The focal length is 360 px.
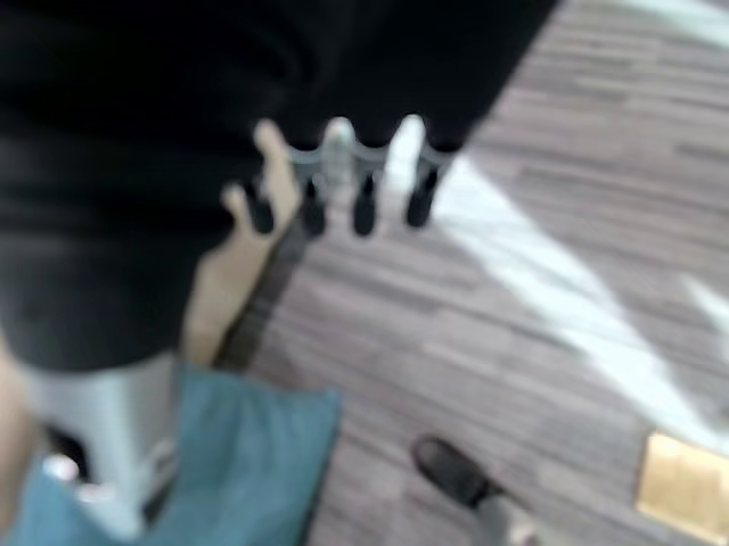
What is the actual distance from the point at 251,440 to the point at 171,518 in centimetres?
10.6

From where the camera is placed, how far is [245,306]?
724 millimetres

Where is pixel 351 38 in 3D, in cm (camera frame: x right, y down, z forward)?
(0.1, -4.5, 6.4)

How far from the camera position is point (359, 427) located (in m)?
0.58

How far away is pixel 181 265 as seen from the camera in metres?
0.07

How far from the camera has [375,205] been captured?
0.15m

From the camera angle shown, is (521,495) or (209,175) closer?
(209,175)

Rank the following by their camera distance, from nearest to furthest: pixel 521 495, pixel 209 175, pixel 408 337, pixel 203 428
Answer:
pixel 209 175 → pixel 203 428 → pixel 521 495 → pixel 408 337

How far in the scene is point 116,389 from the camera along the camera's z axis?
0.213ft

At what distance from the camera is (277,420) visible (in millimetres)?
472

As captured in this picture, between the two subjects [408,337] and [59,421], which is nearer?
[59,421]

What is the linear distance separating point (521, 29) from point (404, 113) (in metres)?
0.03

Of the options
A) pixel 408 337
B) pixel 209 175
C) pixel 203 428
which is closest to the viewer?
pixel 209 175

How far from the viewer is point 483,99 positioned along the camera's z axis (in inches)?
3.35

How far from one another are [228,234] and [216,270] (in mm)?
598

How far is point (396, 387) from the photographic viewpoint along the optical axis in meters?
0.58

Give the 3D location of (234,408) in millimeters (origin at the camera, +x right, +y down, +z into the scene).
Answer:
(-135, 142, 430)

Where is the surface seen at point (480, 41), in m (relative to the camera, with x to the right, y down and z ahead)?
(0.026, -0.048, 0.070)

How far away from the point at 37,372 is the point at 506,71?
0.355 feet

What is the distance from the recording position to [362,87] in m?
0.08

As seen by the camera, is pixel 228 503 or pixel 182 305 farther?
pixel 228 503

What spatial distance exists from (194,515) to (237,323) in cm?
39.0
